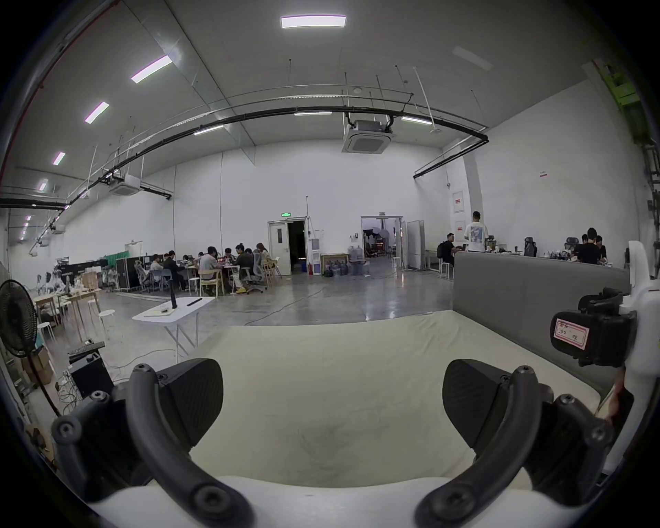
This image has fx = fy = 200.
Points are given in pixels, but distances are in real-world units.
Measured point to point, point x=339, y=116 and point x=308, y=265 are 5.25 metres apart.
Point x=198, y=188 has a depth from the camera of 6.38 metres.
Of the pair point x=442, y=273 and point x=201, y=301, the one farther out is point x=442, y=273.
